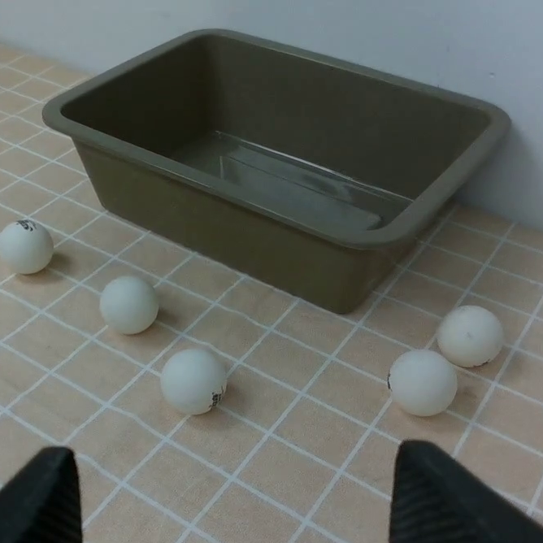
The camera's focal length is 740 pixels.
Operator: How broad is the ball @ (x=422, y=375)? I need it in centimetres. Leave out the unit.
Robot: 4.0
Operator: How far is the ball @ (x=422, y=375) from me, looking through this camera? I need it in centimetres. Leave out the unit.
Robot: 42.9
